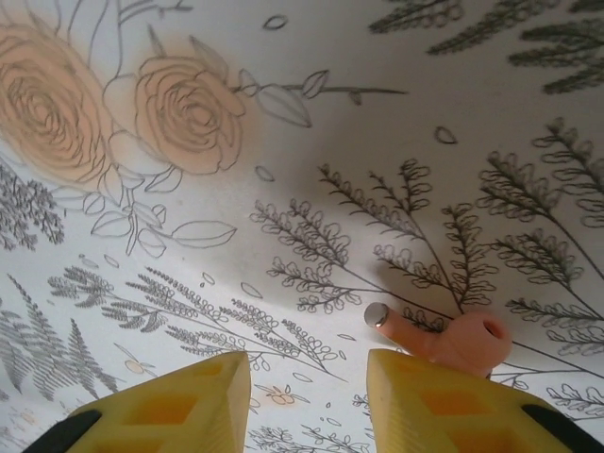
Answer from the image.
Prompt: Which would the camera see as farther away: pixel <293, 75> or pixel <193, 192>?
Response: pixel <193, 192>

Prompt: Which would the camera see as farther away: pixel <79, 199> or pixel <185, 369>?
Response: pixel <79, 199>

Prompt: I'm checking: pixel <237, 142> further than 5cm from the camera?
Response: Yes

